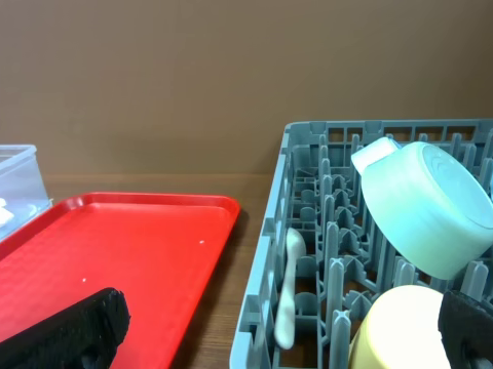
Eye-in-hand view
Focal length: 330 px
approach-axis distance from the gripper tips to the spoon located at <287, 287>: 17.3cm
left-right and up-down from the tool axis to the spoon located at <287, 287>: right 0.4cm / down 14.8cm
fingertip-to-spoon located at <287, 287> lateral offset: right 0.4cm
